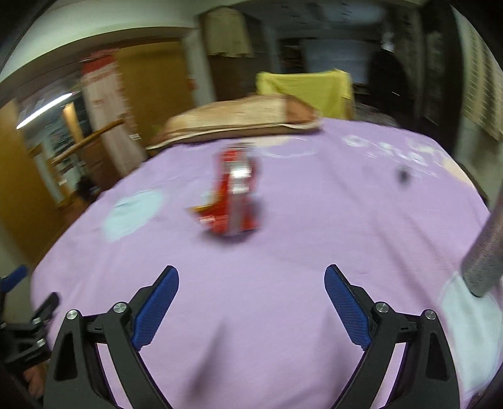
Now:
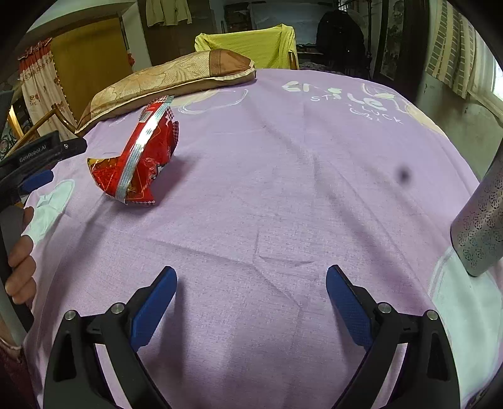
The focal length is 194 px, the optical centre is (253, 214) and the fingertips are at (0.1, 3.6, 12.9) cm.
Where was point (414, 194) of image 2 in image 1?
[436, 235]
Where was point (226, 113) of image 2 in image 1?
[303, 162]
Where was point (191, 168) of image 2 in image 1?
[277, 208]
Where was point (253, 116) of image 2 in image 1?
[325, 168]
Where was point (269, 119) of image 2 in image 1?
[337, 172]
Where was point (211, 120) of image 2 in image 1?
[292, 167]
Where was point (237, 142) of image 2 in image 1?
[315, 190]
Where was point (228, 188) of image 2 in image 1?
[309, 226]
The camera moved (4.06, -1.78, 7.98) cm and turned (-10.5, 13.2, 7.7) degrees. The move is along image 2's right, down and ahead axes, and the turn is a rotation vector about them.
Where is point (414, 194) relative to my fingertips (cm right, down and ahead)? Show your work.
In image 1: (436, 235)
Lens distortion: too large to triangulate
Depth by eye ≈ 14.4 cm
Right of the camera ≈ 16.3 cm
Down from the camera ≈ -2.0 cm
From the fingertips = (right, down, depth) - fingertips = (16.3, -2.0, 14.4) - (0.1, 3.6, 12.9) = (16.2, -5.6, 1.5) cm
Would the fingertips close on that exact spot? no
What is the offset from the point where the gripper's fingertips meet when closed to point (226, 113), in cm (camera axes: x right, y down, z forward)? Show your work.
In image 1: (303, 162)
Lens distortion: too large to triangulate
Depth by eye ≈ 28.0 cm
Right of the camera ≈ -4.3 cm
Down from the camera ≈ -16.3 cm
From the fingertips = (right, down, depth) - fingertips = (-4.3, -16.3, 28.0) - (0.1, 3.6, 12.9) = (-4.4, -19.9, 15.1) cm
Would the fingertips close on that exact spot? no
